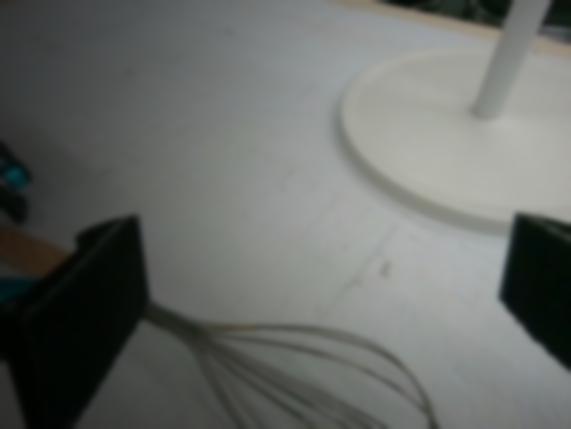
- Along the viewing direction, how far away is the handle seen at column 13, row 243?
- 0.209 meters.
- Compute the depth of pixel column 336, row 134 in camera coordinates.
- 0.284 meters.
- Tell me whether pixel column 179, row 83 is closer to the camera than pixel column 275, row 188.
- No.
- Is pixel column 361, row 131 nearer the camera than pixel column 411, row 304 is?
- No.
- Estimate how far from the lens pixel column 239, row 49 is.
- 0.387 meters.
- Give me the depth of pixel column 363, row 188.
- 0.245 meters.
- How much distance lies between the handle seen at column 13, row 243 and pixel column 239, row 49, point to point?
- 0.275 meters.
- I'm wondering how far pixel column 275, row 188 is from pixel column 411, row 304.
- 0.108 meters.
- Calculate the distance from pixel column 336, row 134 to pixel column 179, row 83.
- 0.159 meters.
